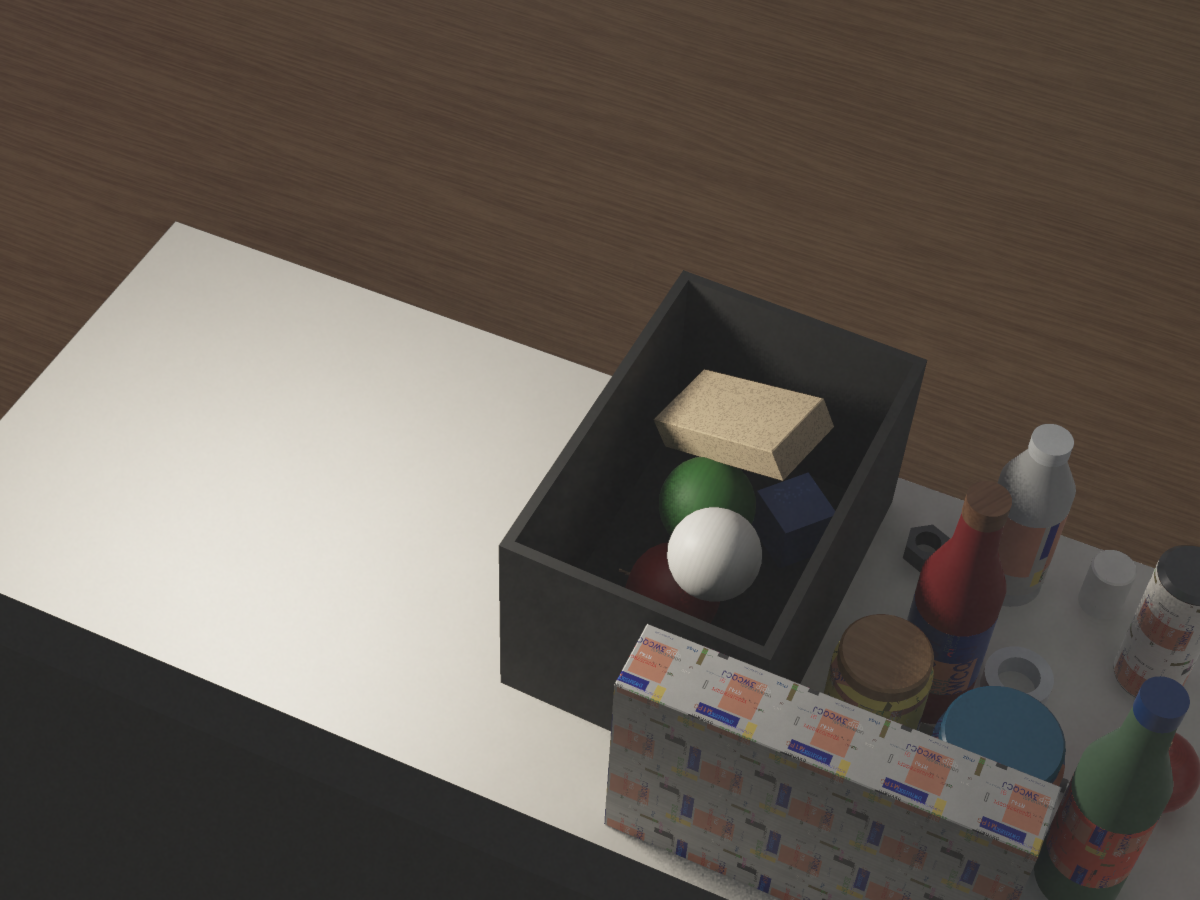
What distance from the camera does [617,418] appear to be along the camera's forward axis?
1387 millimetres

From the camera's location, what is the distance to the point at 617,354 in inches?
114.21

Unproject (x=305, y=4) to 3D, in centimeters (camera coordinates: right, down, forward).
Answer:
(-54.5, -82.4, 344.1)

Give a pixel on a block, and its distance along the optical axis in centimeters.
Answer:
(791, 519), 143.5 centimeters

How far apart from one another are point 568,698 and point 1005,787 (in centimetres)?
35.1

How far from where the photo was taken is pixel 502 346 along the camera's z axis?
160.8cm

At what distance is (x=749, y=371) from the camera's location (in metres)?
1.469

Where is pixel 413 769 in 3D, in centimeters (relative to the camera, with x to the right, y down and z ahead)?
(-6.9, 11.8, 68.6)

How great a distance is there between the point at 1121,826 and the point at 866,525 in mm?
317

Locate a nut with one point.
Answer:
(923,538)

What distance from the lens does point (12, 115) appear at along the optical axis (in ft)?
10.547

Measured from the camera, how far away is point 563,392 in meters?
1.577

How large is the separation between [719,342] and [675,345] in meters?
0.035

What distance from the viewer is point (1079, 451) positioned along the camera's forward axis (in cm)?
280.5

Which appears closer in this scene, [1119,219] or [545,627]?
[545,627]

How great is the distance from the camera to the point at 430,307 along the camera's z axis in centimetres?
295.3

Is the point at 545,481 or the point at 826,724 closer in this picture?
the point at 826,724

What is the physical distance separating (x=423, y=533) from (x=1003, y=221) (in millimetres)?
1897

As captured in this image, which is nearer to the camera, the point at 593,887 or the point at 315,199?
the point at 593,887
